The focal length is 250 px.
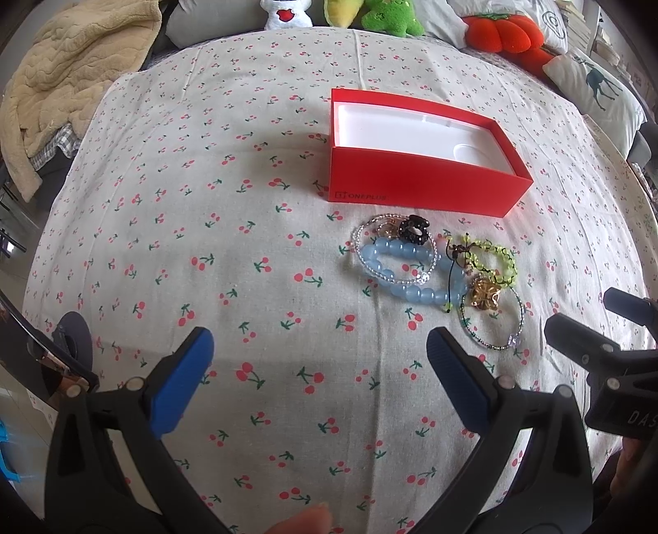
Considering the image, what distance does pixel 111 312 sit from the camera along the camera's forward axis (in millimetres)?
159

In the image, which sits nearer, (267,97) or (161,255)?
(161,255)

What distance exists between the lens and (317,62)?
0.31m

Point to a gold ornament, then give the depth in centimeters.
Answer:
(485,296), 15.7 centimeters

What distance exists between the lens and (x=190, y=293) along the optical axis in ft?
0.54

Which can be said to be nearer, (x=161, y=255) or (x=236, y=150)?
(x=161, y=255)

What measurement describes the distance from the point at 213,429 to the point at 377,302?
135 millimetres

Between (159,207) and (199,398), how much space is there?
170 mm

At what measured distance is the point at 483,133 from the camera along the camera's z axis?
0.20 m

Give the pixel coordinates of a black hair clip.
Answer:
[415,230]

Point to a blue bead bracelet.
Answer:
(405, 287)

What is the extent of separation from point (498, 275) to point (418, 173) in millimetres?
106

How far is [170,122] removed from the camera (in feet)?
0.90

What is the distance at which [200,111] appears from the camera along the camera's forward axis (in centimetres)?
27.4

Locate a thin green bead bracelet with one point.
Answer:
[493, 345]

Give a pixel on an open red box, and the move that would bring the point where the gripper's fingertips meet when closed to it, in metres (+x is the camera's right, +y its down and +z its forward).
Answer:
[415,187], offset (0.074, -0.089, 0.046)

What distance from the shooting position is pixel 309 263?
0.569ft

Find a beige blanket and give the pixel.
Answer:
(61, 82)

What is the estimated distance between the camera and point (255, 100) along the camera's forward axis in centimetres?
26.6

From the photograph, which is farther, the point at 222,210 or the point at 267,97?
the point at 267,97

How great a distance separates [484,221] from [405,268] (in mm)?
100

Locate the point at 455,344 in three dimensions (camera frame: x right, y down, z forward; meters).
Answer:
(0.055, 0.034, 0.086)

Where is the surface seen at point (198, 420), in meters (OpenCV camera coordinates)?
(-0.074, 0.101, 0.122)
